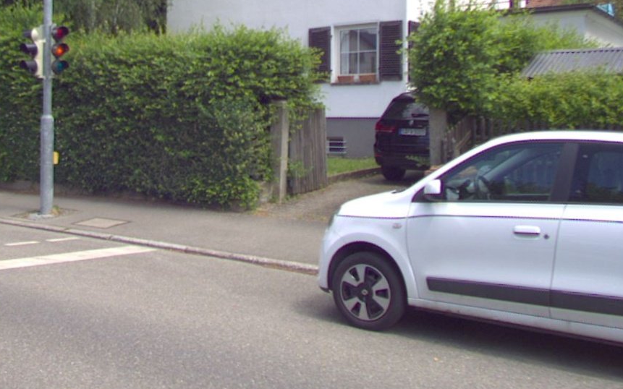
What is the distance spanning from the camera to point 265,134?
12083 mm

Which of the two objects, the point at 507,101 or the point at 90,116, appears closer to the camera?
the point at 507,101

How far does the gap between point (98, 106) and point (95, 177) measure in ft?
4.35

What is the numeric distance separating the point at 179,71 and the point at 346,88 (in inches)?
264

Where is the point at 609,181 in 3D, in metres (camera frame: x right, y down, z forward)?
(2.31, -0.13, 6.23)

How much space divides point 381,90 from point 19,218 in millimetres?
8953

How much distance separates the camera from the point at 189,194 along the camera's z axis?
12033 millimetres

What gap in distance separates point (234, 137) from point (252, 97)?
743 millimetres

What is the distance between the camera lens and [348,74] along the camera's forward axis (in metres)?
18.0

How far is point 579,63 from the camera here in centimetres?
1140

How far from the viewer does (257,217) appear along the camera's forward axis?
1131 centimetres

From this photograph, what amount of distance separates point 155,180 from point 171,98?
1502 millimetres

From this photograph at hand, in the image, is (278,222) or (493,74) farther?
(278,222)

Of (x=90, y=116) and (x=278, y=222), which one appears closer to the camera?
(x=278, y=222)

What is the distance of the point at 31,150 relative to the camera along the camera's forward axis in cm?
1421

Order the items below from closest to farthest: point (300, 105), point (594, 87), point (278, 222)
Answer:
1. point (594, 87)
2. point (278, 222)
3. point (300, 105)

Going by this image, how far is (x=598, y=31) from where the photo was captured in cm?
1925

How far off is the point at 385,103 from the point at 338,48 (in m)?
1.88

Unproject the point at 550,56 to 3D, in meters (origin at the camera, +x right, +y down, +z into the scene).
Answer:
(3.69, -2.13, 11.97)

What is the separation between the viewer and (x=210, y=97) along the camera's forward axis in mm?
11505

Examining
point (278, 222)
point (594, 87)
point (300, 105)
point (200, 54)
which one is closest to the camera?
point (594, 87)

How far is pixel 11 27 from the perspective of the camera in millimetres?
14472

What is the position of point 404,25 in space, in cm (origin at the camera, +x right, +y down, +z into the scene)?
(207, -375, 1671)
